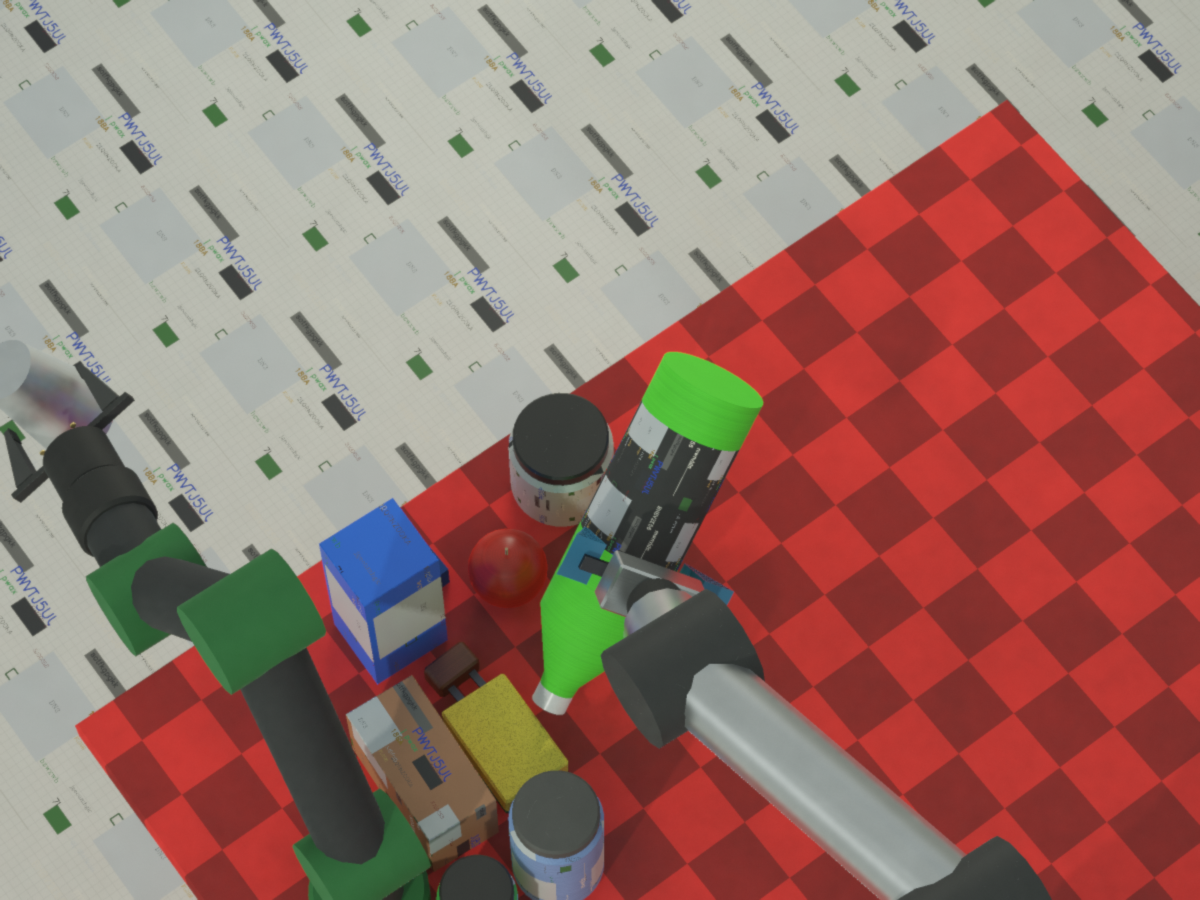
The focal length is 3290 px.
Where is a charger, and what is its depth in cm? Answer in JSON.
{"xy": [453, 671], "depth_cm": 273.0}
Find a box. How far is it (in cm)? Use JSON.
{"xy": [423, 771], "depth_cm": 263.3}
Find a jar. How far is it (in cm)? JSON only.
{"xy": [558, 457], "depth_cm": 273.6}
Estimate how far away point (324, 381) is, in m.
3.570
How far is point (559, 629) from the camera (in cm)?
265.4
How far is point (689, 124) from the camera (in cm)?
370.7
